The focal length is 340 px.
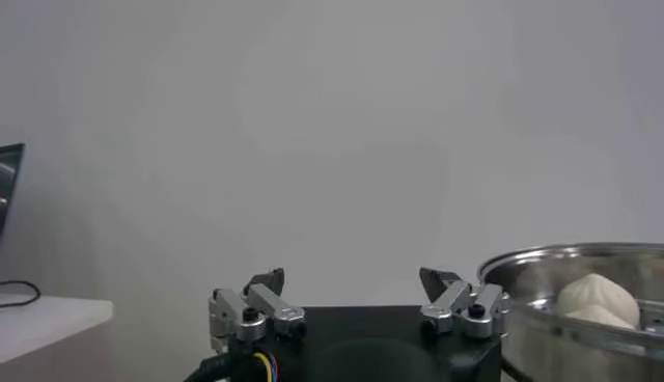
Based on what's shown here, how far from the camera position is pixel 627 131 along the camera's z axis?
2.056 ft

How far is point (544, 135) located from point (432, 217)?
0.848ft

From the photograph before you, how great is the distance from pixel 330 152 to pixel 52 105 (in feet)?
1.89

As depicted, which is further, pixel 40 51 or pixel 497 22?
pixel 40 51

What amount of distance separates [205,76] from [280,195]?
10.86 inches

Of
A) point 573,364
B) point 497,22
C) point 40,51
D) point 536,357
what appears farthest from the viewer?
point 40,51

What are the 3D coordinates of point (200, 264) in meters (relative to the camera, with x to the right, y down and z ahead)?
(-0.271, 0.140, 0.684)

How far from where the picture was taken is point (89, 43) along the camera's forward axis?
676 mm

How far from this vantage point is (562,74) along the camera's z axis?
62.7 cm

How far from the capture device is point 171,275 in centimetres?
68.8

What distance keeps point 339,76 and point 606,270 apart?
0.52 m

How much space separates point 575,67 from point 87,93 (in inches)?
37.29

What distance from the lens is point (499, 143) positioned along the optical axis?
25.19 inches

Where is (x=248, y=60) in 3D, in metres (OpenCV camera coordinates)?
(-0.168, -0.258, 0.659)

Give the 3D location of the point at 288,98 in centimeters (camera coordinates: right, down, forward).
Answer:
(-8.9, -18.5, 65.8)

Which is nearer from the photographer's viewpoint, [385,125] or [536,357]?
[536,357]

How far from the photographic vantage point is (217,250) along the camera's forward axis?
2.232 ft

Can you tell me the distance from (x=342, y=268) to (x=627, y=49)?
0.66 m

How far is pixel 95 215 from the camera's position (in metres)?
0.69

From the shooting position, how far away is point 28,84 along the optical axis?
27.10 inches

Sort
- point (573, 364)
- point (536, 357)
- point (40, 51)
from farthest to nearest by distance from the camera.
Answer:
point (40, 51)
point (536, 357)
point (573, 364)

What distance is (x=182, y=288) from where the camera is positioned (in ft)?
2.26

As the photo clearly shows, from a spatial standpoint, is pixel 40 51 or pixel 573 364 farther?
pixel 40 51
